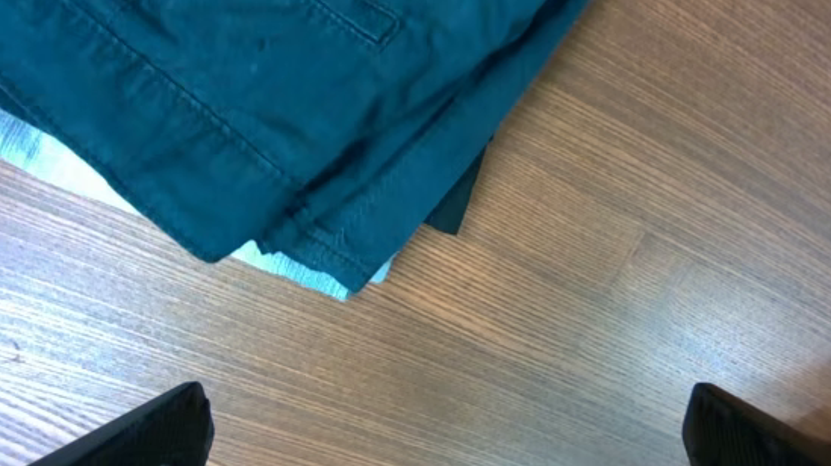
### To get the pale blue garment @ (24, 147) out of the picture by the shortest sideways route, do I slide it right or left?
Left.

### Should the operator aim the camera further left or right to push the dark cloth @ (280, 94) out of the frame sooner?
Right.

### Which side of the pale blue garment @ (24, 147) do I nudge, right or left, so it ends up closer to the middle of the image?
Left.

